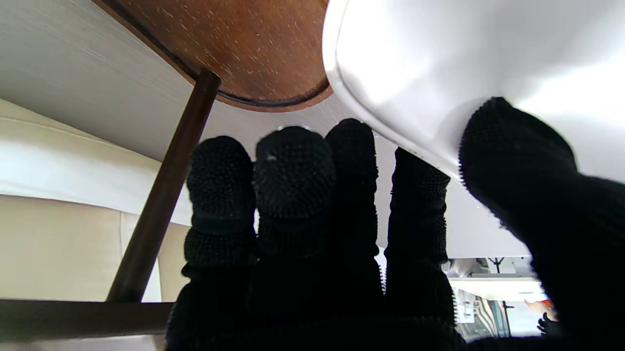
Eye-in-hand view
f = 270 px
Of the spot at pixel (41, 175) and the spot at pixel (28, 40), the camera is closer to the spot at pixel (28, 40).
Of the spot at pixel (139, 172) and the spot at pixel (66, 14), the camera is closer to the spot at pixel (66, 14).
Of the spot at pixel (99, 321) and the spot at pixel (219, 43), the camera is closer to the spot at pixel (99, 321).
The depth of the spot at pixel (182, 264) is 0.326 m.
A straight line from the spot at pixel (66, 14) to the spot at pixel (28, 40) would be 0.049 m long.
The spot at pixel (219, 43) lies at a distance from the spot at pixel (182, 264) of about 0.274 m.
